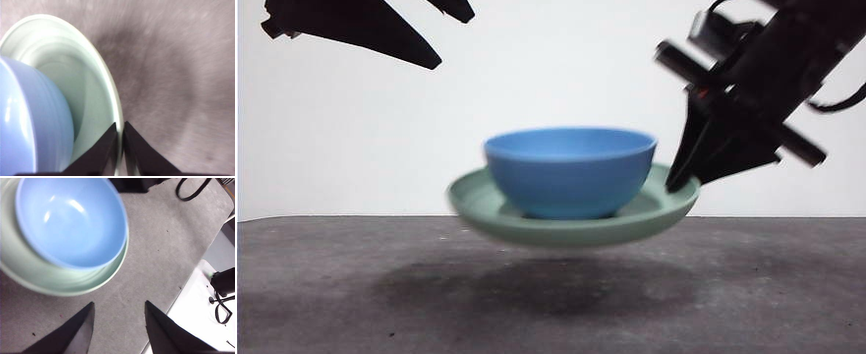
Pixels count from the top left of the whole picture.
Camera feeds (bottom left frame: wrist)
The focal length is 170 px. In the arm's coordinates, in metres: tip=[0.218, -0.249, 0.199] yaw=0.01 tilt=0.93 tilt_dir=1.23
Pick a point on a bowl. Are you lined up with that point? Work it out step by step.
Bowl: at (69, 218)
Spot straight below the gripper: (75, 333)
Gap right in the image ≈ -0.042 m
Gap up in the image ≈ 0.163 m
Image right, in the arm's axes = (cos(yaw), sin(yaw)) = (cos(0.01), sin(0.01)) = (1.000, 0.010)
Image up, in the arm's axes = (-sin(yaw), cos(yaw)) = (-0.010, 1.000)
Move = gap right × image right + gap up × image up = -0.042 × (1.000, 0.010) + 0.163 × (-0.010, 1.000) = (-0.044, 0.163) m
New position = tip + move = (0.218, -0.249) + (-0.044, 0.163) = (0.174, -0.086) m
Length of the move = √((-0.044)² + 0.163²) = 0.169 m
Lined up (within 0.02 m)? 0.169 ≥ 0.02, so no
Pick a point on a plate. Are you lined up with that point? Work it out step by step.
Plate: at (44, 279)
Spot straight below the gripper: (75, 333)
Gap right in the image ≈ -0.060 m
Gap up in the image ≈ 0.062 m
Image right, in the arm's axes = (cos(yaw), sin(yaw)) = (cos(0.01), sin(0.01)) = (1.000, 0.010)
Image up, in the arm's axes = (-sin(yaw), cos(yaw)) = (-0.010, 1.000)
Move = gap right × image right + gap up × image up = -0.060 × (1.000, 0.010) + 0.062 × (-0.010, 1.000) = (-0.061, 0.061) m
New position = tip + move = (0.218, -0.249) + (-0.061, 0.061) = (0.157, -0.188) m
Length of the move = √((-0.061)² + 0.061²) = 0.086 m
Lined up (within 0.02 m)? 0.086 ≥ 0.02, so no
